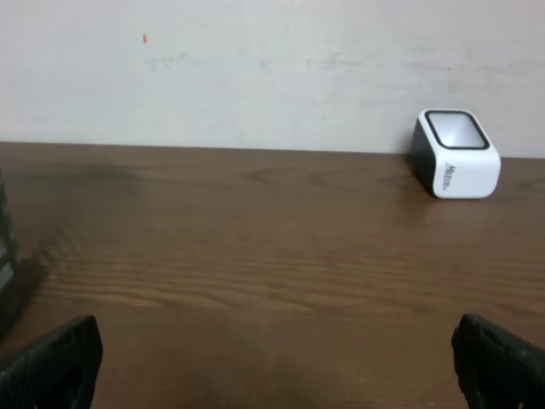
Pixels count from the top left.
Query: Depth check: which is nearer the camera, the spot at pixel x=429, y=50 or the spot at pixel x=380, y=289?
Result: Looks like the spot at pixel x=380, y=289.
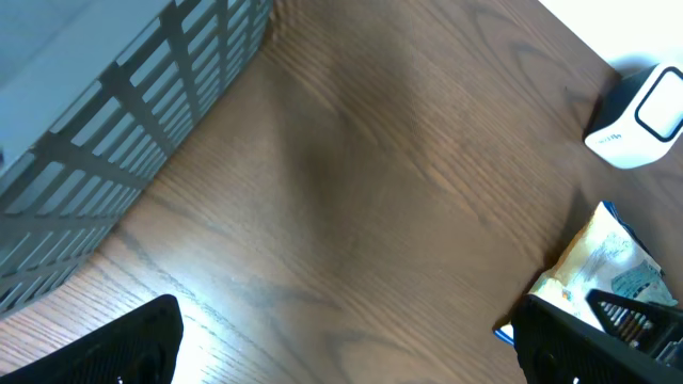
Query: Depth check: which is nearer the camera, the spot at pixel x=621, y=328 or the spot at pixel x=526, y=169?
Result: Looks like the spot at pixel x=621, y=328.
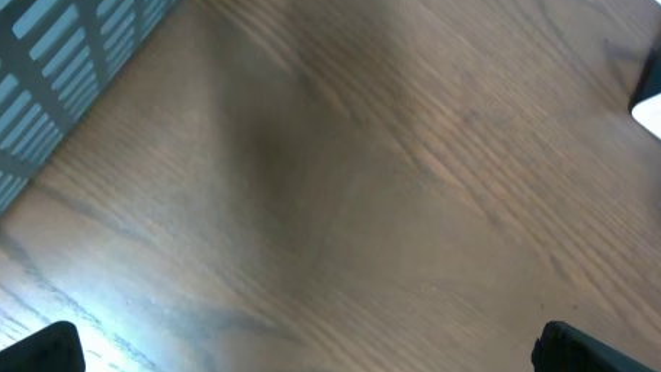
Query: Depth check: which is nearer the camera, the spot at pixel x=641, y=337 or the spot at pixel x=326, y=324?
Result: Looks like the spot at pixel x=326, y=324.
